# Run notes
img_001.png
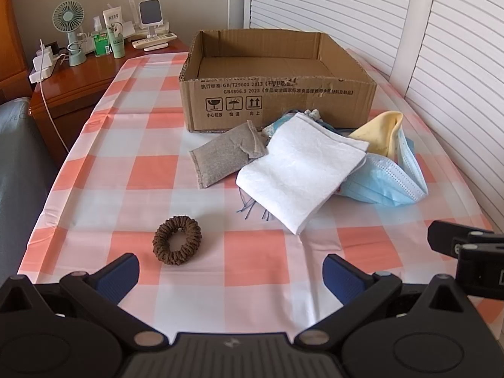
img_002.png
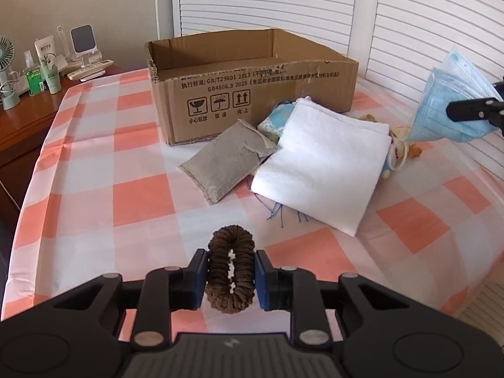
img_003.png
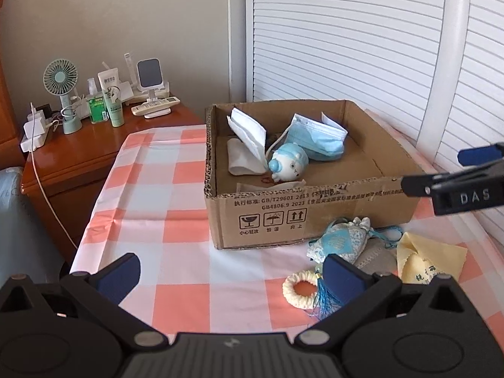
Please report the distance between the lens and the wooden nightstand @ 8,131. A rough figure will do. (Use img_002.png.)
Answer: 48 cm
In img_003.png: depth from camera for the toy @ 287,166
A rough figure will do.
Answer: 34 cm
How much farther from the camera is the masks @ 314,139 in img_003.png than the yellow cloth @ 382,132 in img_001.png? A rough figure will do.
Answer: 14 cm
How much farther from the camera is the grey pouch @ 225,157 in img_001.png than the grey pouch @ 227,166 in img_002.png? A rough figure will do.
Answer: 6 cm
